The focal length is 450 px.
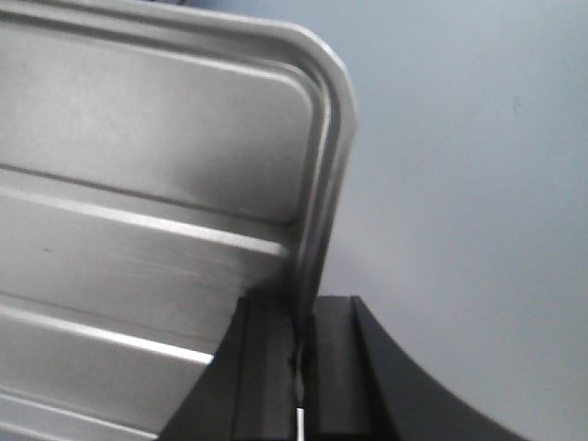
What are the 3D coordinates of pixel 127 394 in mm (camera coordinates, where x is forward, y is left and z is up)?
(129, 47, -53)

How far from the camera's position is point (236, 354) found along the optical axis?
84 mm

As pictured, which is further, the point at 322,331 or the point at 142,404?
the point at 142,404

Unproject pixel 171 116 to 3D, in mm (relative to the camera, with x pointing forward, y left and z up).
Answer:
(102, 27, 20)

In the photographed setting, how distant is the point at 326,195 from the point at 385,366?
0.038 metres

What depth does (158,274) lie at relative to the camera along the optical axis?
117 millimetres

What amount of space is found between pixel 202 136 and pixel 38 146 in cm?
4.2

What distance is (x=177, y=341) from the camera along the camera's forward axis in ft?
0.388

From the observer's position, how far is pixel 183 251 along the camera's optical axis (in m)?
0.112

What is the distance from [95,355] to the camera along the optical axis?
0.120m

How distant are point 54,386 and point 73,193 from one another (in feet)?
0.199

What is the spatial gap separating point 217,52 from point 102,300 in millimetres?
65

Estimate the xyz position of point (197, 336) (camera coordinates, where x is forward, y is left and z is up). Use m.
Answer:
(0.117, 0.025, -0.034)

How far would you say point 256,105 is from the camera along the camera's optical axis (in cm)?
9.8

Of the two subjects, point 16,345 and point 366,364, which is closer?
point 366,364

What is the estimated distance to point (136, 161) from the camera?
107 mm

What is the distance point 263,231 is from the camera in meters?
0.109

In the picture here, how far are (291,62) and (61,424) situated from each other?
0.438ft

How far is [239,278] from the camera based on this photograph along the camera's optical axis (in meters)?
0.112

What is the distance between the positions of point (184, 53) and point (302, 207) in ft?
0.139

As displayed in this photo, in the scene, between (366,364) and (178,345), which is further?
(178,345)
